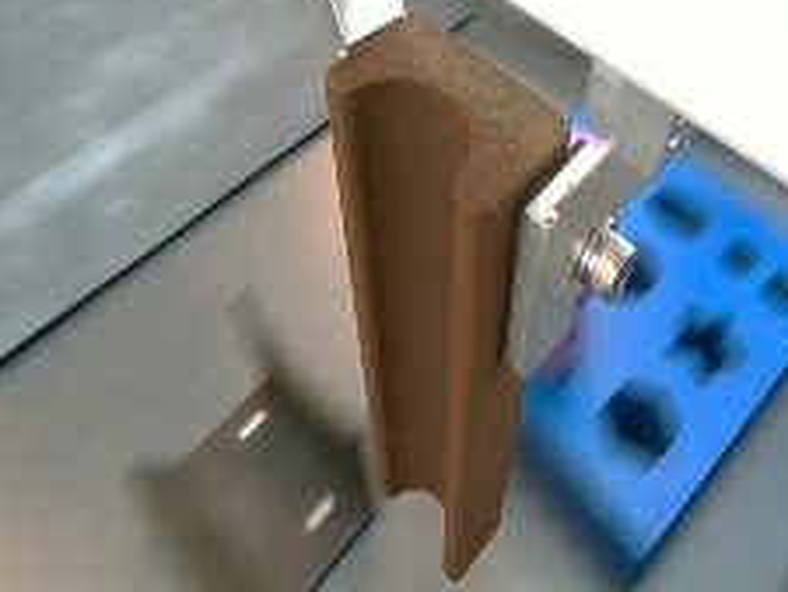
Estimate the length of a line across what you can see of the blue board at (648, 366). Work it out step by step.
Real size ~ 23.0 cm
Endpoints: (560, 487), (761, 213)
Size in the image = sqrt((761 - 560)**2 + (487 - 213)**2) = 340 px
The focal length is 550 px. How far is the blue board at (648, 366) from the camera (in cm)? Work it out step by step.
Distance from the camera = focal length * real size / size in the image = 550 * 23.0 / 340 = 37.2 cm
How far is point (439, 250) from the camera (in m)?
0.14
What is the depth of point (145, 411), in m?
0.41
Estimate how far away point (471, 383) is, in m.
0.14
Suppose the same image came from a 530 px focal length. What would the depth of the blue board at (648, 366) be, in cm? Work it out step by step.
Distance from the camera = focal length * real size / size in the image = 530 * 23.0 / 340 = 35.9 cm
